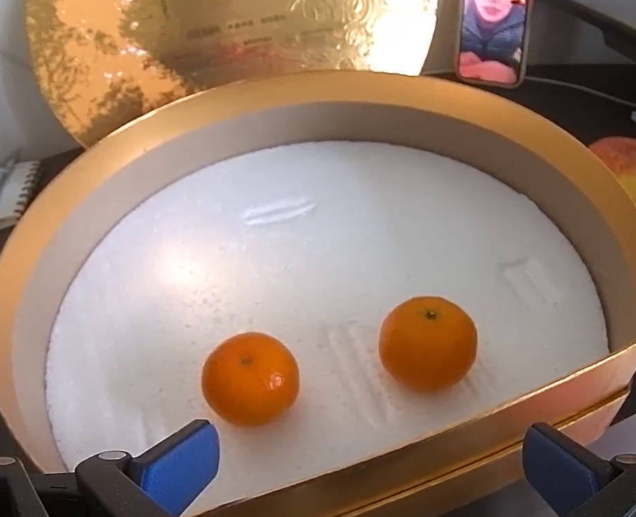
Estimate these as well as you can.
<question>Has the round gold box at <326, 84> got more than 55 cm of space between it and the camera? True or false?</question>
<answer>false</answer>
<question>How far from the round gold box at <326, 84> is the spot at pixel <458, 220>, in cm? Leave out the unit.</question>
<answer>15.7</answer>
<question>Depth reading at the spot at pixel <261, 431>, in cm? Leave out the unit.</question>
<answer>23.9</answer>
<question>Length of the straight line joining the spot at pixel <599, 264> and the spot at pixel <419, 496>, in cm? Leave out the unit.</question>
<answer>18.9</answer>
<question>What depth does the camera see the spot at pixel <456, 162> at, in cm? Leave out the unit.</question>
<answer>39.2</answer>
